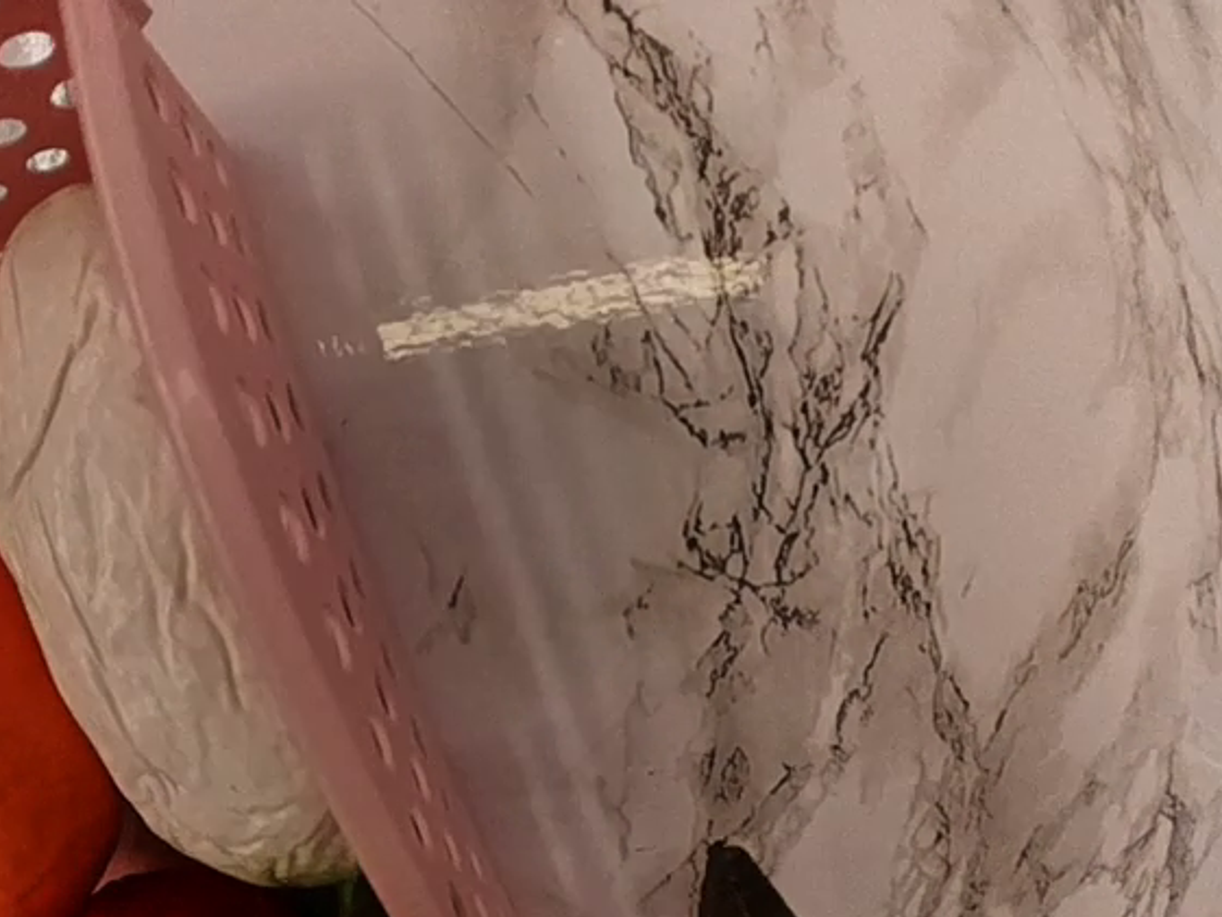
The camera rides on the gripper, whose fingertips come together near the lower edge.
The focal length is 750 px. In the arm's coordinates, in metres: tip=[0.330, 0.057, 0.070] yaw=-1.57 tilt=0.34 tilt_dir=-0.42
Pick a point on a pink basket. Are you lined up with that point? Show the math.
Pink basket: pixel (123, 81)
Where the gripper would land: (512, 726)
Error right in the image ≈ -0.042 m
Error up in the image ≈ 0.096 m
Image right, in the arm's axes = (cos(yaw), sin(yaw)) = (cos(-1.57), sin(-1.57)) = (0.001, -1.000)
Image up, in the arm's axes = (-sin(yaw), cos(yaw)) = (1.000, 0.001)
Move = error right · image right + error up · image up = -0.042 · (0.001, -1.000) + 0.096 · (1.000, 0.001) = (0.096, 0.042) m
Goal = tip + move = (0.330, 0.057) + (0.096, 0.042) = (0.426, 0.099) m
Distance to move = √(0.096² + 0.042²) = 0.105 m
Lined up (within 0.02 m)? 0.105 ≥ 0.02, so no
